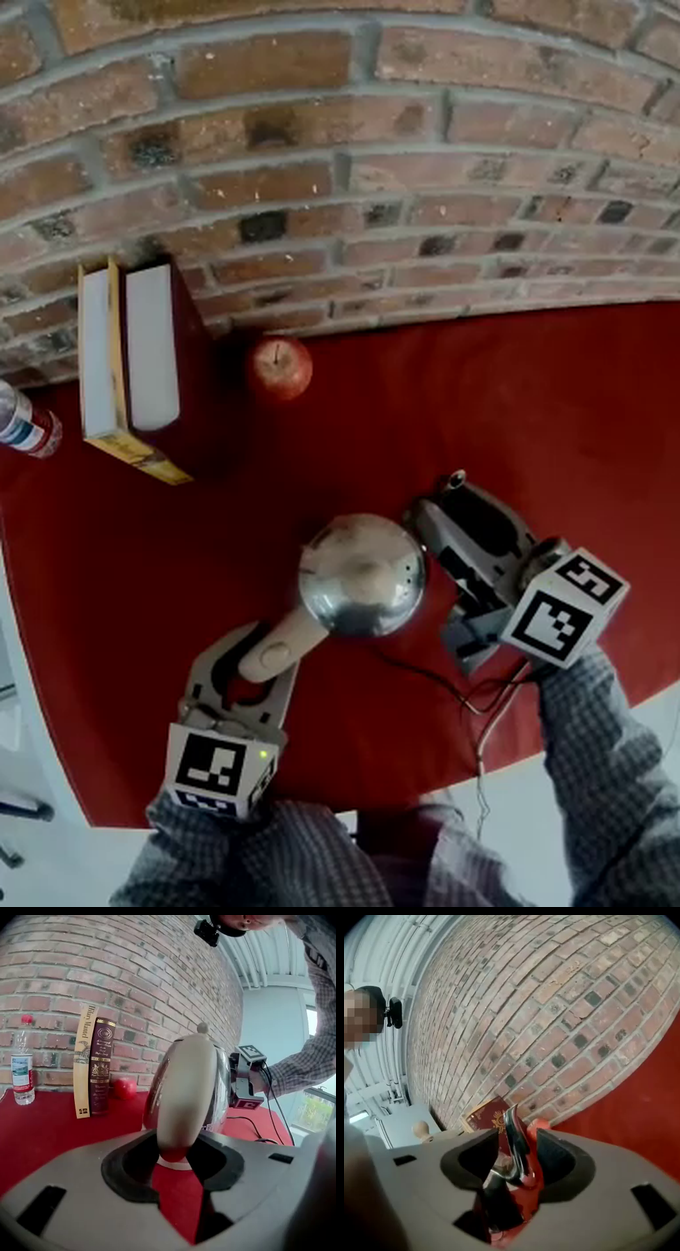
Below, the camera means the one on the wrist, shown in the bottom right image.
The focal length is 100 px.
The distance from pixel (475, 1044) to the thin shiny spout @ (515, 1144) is forty-one centimetres.
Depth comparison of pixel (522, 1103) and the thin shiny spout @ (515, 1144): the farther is pixel (522, 1103).
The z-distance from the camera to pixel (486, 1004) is thirty-two centimetres.
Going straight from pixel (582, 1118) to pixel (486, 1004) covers fifty-two centimetres.
